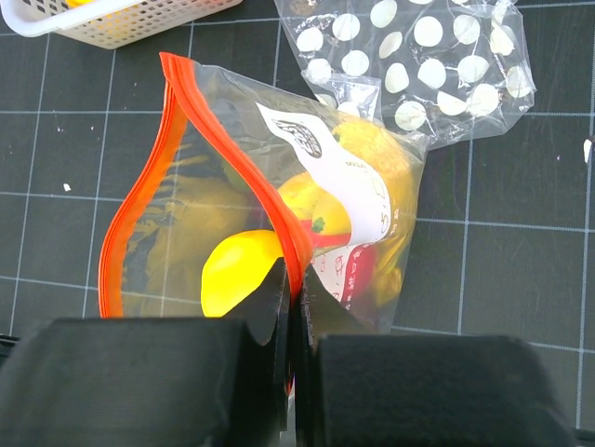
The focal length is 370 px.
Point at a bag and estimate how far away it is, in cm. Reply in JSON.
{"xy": [449, 60], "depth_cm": 35.3}
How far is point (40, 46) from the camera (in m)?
0.477
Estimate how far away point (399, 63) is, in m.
0.362
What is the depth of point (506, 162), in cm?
34.8
